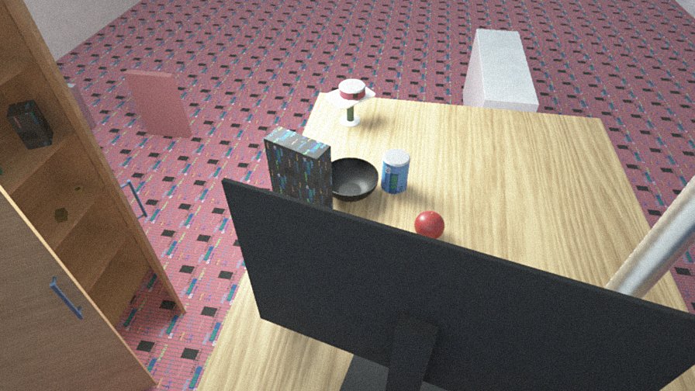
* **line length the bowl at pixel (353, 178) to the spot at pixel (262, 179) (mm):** 1275
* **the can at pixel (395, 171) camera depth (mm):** 1100
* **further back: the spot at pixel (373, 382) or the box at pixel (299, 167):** box at pixel (299, 167)
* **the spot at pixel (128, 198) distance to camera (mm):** 2261
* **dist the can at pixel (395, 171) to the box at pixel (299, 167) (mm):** 265
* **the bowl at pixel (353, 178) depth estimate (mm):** 1201
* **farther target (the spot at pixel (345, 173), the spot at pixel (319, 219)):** spot at pixel (345, 173)
